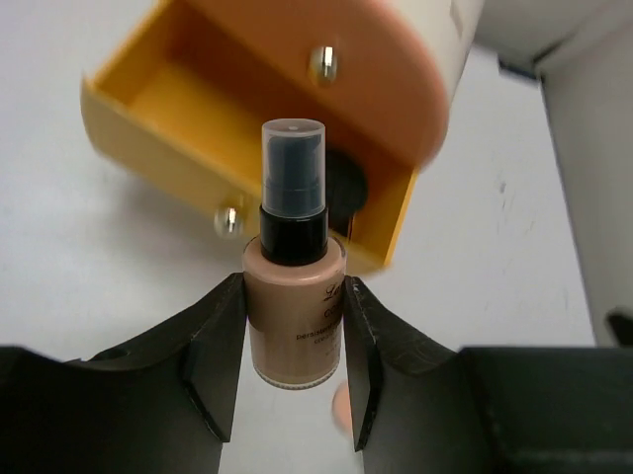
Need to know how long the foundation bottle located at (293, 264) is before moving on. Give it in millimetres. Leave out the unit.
95
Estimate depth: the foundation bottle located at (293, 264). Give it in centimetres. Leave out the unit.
12.8
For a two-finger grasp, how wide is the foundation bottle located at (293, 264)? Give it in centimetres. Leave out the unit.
3.4
